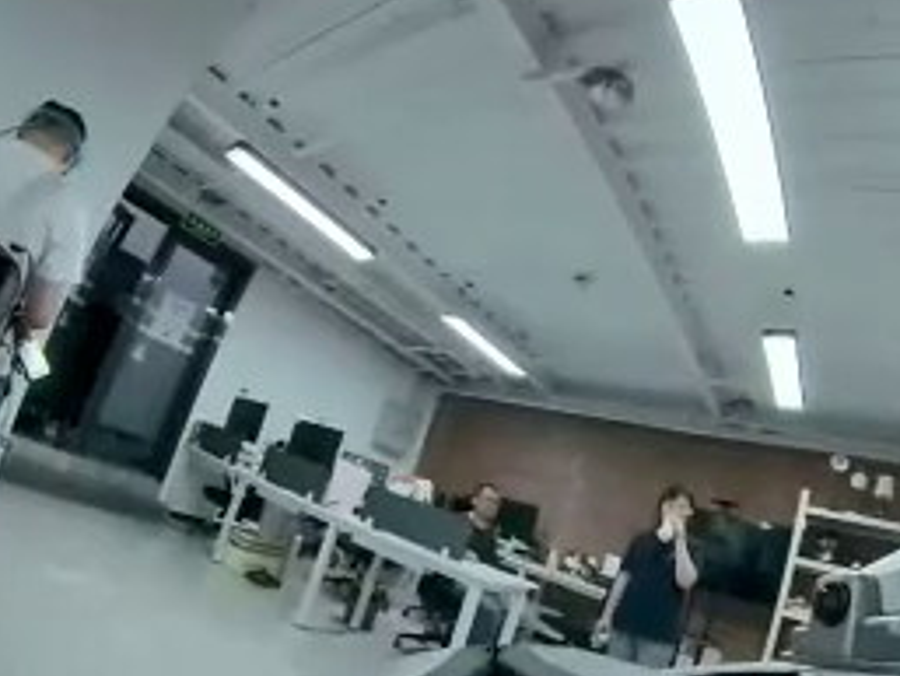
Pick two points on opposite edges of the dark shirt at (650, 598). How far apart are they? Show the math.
Actual span: about 51.4 cm
Opposite edges: (644, 635), (661, 538)
Span in the image = sqrt((661 - 644)^2 + (635 - 538)^2) = 98 px
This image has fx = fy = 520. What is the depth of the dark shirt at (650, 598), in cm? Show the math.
Distance = focal length * actual span / span in the image = 520 * 51.4 / 98 = 272.7 cm
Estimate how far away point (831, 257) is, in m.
2.547
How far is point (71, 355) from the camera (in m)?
3.697
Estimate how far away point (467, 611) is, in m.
2.518
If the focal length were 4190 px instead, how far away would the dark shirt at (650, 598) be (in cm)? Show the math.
Distance = focal length * actual span / span in the image = 4190 * 51.4 / 98 = 2197.6 cm
